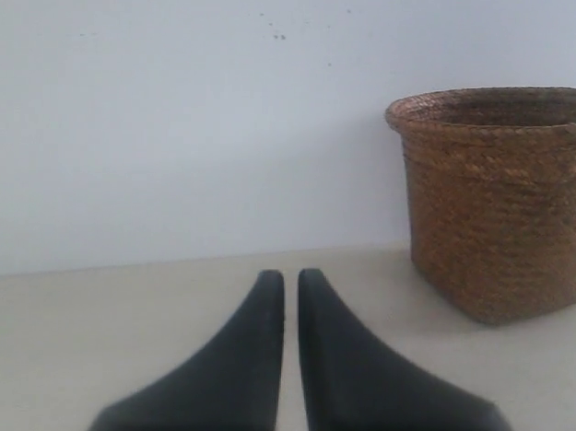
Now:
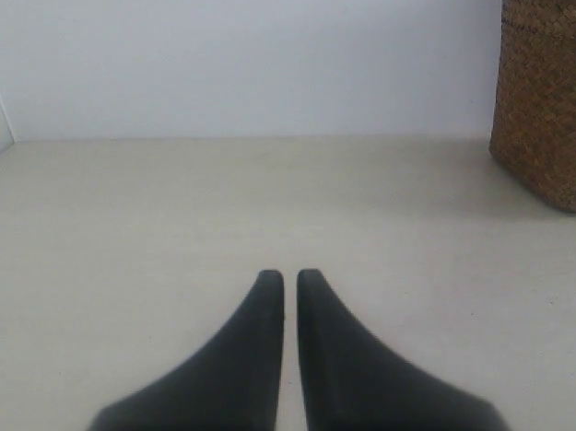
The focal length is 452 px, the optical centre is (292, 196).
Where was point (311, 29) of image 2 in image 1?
[237, 161]
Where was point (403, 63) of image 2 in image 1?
[324, 186]
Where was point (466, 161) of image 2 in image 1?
[392, 275]
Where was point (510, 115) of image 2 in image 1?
[422, 235]
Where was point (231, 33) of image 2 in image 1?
[160, 169]
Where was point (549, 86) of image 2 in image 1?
[450, 213]
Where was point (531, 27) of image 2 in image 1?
[426, 164]
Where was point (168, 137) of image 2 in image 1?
[97, 271]
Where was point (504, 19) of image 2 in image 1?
[405, 154]
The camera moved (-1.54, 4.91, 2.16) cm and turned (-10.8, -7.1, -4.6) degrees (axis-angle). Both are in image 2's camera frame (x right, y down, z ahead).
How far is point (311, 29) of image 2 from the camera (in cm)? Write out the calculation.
Match in image 1: (237, 161)
Lens distortion: small
Corrected for the turn = (237, 161) rotated by (10.8, 7.1, 4.6) degrees = (299, 71)
Parallax in y = 71 - 29 = 42 px
Pixels from centre = 71 - 196 = -125 px
Depth = (focal length * move down - pixels from centre * move ahead) / parallax = (452 * 4.91 - (-125) * 2.16) / 42 = (2219.32 - (-270)) / 42 = 2489.32 / 42 = 59.3 cm
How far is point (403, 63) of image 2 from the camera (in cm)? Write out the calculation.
Match in image 1: (324, 186)
Lens distortion: small
Corrected for the turn = (324, 186) rotated by (10.8, 7.1, 4.6) degrees = (387, 103)
Parallax in y = 103 - 63 = 40 px
Pixels from centre = 103 - 196 = -93 px
Depth = (focal length * move down - pixels from centre * move ahead) / parallax = (452 * 4.91 - (-93) * 2.16) / 40 = (2219.32 - (-200.88)) / 40 = 2420.2 / 40 = 60.5 cm
